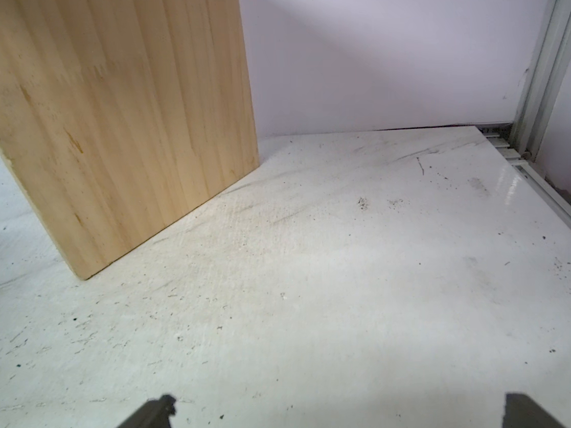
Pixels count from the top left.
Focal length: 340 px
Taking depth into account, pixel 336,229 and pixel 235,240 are 9.1 cm apart.
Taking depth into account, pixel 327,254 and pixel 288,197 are 8.6 cm apart.
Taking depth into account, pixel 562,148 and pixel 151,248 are 46.6 cm apart.
